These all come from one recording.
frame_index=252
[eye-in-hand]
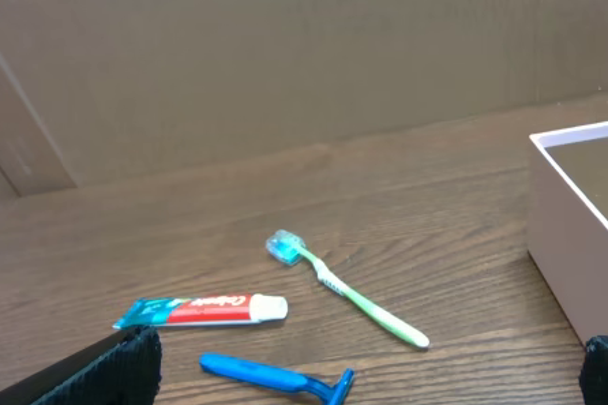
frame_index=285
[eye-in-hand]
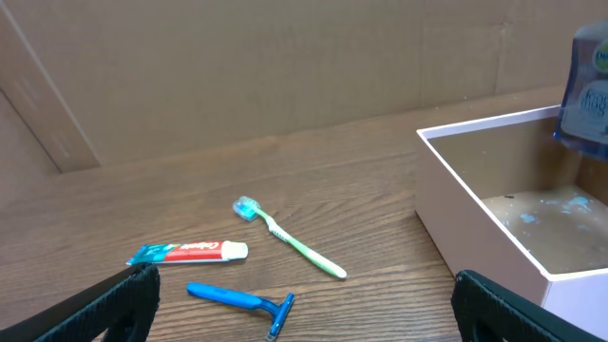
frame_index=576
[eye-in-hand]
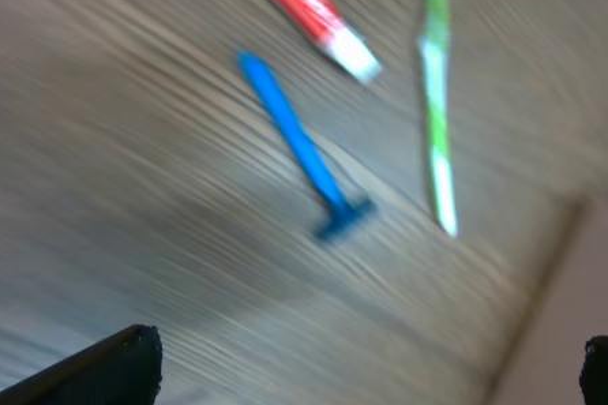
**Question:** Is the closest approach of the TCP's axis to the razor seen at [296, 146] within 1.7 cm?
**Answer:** no

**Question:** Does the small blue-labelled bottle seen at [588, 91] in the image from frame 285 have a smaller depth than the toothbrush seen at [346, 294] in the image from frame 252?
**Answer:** yes

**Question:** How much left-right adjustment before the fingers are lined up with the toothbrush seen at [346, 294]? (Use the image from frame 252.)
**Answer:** 1.8 cm to the left

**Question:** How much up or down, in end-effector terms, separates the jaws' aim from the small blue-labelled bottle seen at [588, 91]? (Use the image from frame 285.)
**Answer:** 2.6 cm up

